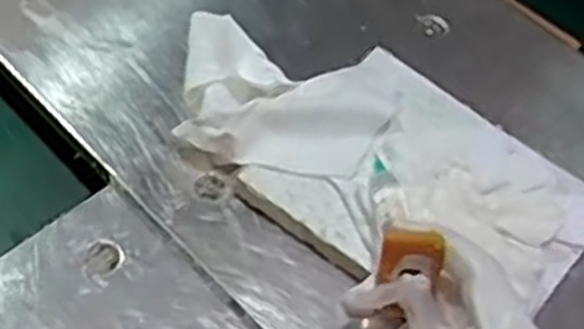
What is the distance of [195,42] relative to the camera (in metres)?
0.516

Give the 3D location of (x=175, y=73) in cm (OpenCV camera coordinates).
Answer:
(-6.9, -5.4, 51.6)

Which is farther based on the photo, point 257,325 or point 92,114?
point 92,114

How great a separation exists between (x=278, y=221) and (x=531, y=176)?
14.0 cm

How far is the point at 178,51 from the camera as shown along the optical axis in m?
0.524

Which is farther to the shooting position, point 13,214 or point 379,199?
point 13,214

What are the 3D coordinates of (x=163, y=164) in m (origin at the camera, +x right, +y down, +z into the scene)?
(-0.072, 0.000, 0.483)

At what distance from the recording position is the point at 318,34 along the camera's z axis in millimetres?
568

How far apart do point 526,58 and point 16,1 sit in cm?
32.8

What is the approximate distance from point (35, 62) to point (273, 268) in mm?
192

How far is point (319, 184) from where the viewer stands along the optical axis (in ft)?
1.540

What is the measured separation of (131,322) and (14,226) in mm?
108

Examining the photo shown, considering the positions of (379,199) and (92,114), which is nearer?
(379,199)

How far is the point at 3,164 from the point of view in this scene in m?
0.507

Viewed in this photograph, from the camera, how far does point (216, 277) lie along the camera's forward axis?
0.449 metres

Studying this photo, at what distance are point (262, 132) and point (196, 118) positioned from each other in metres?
0.036

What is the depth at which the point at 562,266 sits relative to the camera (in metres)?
0.466

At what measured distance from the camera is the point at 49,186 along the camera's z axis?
505 mm

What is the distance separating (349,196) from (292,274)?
5.1 centimetres

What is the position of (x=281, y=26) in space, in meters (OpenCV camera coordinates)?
(-0.007, -0.088, 0.558)

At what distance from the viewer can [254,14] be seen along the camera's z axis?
55.6 cm
